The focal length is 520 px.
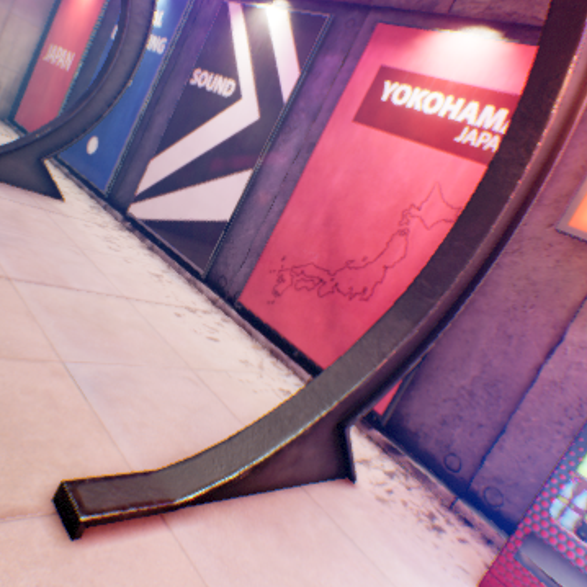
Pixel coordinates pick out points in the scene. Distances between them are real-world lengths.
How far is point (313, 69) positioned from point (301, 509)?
6.05 meters

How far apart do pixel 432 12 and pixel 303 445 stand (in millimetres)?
5540

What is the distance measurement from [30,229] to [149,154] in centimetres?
362

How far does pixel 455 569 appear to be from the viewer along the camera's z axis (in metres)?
4.72

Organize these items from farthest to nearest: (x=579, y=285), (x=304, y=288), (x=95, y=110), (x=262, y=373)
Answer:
(x=95, y=110), (x=304, y=288), (x=262, y=373), (x=579, y=285)

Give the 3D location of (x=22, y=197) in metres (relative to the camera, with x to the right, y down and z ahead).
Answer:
(-4.56, -1.61, 8.06)

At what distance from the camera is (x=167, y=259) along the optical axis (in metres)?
8.81

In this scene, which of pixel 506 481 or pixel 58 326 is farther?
pixel 506 481

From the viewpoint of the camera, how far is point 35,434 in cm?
333

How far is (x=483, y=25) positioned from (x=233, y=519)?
19.6 ft

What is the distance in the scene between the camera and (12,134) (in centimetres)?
1297

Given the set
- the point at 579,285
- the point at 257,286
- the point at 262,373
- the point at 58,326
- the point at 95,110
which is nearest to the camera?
the point at 58,326

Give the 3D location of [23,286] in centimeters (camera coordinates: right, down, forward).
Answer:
(-283, -7, 513)

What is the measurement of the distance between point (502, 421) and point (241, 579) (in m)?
3.41

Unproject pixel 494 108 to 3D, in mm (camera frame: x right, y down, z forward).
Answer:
(2144, -2046, 5938)

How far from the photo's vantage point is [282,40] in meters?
7.93

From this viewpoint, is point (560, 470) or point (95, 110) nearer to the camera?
point (560, 470)

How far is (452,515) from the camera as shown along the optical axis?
5.62 metres

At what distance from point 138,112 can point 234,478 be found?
8.53 m

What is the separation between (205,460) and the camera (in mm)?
3683

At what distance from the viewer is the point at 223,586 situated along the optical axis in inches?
123

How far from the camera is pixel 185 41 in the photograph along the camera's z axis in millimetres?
9654
